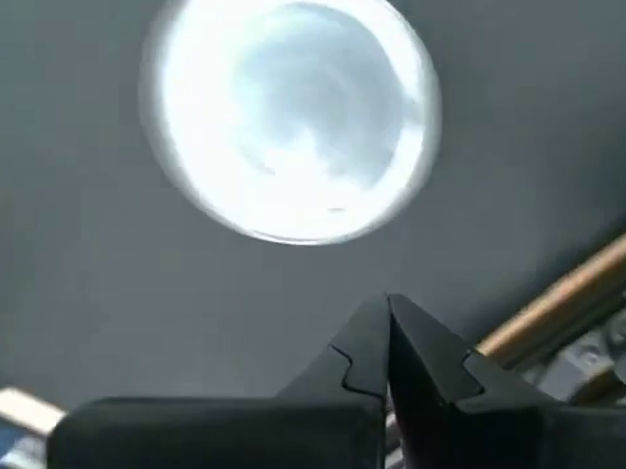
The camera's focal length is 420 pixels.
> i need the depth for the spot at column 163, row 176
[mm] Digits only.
185
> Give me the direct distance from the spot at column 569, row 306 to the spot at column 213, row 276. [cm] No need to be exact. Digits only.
16
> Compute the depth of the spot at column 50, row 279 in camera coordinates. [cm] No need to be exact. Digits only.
22
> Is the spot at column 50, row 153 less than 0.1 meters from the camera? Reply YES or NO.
NO
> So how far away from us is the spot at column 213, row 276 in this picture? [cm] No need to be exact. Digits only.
21
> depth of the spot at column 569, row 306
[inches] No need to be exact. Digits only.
7
